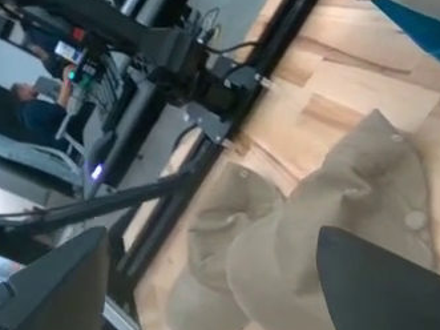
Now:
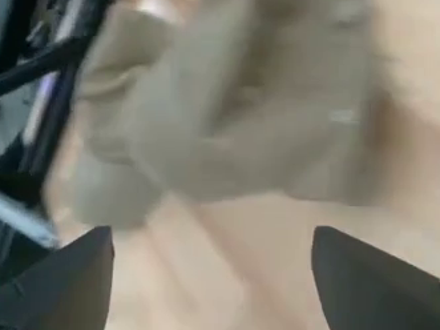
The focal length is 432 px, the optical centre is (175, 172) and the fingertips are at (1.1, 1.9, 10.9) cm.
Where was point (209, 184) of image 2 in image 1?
[293, 328]
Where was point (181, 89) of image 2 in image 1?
[279, 252]
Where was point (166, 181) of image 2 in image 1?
[255, 316]
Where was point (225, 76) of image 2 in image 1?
[316, 252]
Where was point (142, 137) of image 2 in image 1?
[241, 276]
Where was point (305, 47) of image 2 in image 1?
[379, 239]
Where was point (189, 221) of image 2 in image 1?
out of view
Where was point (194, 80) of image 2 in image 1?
[291, 249]
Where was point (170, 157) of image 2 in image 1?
[263, 298]
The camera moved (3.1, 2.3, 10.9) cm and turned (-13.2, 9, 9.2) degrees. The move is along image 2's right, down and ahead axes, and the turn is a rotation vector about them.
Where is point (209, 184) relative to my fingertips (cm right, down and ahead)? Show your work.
In image 1: (293, 328)
Lens distortion: small, but the parallax is too slight for a reliable depth
Estimated depth ≈ 30.5 cm
Right of the camera = (x - centre x) × depth / focal length = (209 - 175) × 30.5 / 432 = 2.4 cm
Down from the camera = (y - centre y) × depth / focal length = (184 - 172) × 30.5 / 432 = 0.8 cm
From the fingertips = (right, down, depth) - fingertips = (2.4, 0.8, 30.5) - (1.1, 1.9, 10.9) = (1.3, -1.1, 19.6) cm
Between the fingers? no
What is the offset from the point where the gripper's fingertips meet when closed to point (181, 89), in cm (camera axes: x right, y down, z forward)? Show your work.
In image 1: (279, 252)
Lens distortion: small
With the camera's turn undone = (279, 252) rotated by (13.2, -9, -9.2) degrees = (212, 139)
Parallax in y = 139 - 89 = 50 px
Pixels from centre = 139 - 172 = -33 px
Depth = (focal length × move down - pixels from centre × move ahead) / parallax = (432 × 2.3 - (-33) × 10.9) / 50 = (993.6 - (-359.7)) / 50 = 1353.3 / 50 = 27.1 cm
Right of the camera = (x - centre x) × depth / focal length = (181 - 175) × 27.1 / 432 = 0.4 cm
Down from the camera = (y - centre y) × depth / focal length = (89 - 172) × 27.1 / 432 = -5.2 cm
From the fingertips = (right, down, depth) - fingertips = (0.4, -5.2, 27.1) - (1.1, 1.9, 10.9) = (-0.7, -7.1, 16.2) cm
Between the fingers? no
